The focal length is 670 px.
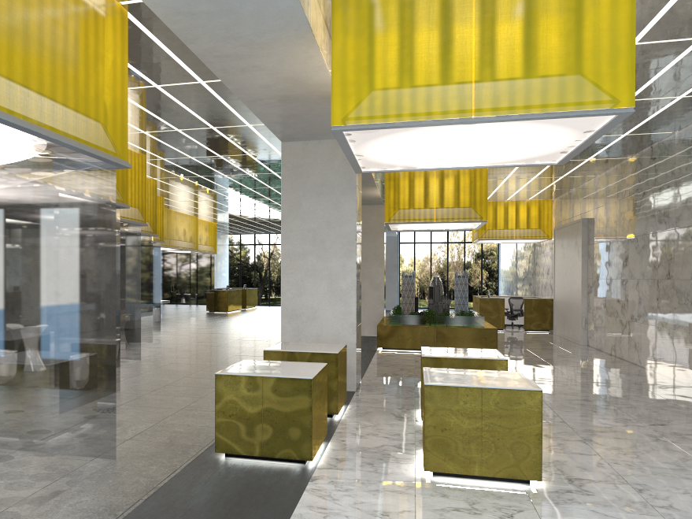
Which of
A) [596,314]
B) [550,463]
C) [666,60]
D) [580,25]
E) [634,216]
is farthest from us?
[596,314]

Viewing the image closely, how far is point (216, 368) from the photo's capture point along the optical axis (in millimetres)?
17182

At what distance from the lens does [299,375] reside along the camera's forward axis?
8.72m

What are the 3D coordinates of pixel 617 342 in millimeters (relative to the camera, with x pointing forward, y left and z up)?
(22710, -8053, -2582)

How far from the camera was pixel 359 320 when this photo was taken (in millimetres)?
15397

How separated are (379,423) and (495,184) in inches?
680

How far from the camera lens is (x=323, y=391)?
9587 millimetres

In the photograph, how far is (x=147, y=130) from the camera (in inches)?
610

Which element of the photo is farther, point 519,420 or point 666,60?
point 666,60

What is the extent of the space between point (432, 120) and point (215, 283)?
44509 millimetres

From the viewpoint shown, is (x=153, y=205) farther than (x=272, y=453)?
Yes

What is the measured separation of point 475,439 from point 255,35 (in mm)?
5485

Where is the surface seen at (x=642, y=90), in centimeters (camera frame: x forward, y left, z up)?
(1406, -533, 310)

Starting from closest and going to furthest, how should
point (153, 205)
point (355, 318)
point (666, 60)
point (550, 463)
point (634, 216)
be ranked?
point (550, 463) < point (666, 60) < point (355, 318) < point (634, 216) < point (153, 205)

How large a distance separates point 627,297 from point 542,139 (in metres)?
14.1

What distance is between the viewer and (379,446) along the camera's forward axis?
985 cm

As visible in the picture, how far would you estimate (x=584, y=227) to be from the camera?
26.6 meters

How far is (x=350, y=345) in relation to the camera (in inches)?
574

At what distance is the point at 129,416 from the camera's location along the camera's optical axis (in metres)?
11.0

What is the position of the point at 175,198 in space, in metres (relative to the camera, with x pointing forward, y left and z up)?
(29.41, 7.53, 2.75)

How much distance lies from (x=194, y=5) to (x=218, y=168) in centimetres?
1433

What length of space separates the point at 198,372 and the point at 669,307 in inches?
457

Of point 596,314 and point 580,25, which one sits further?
point 596,314
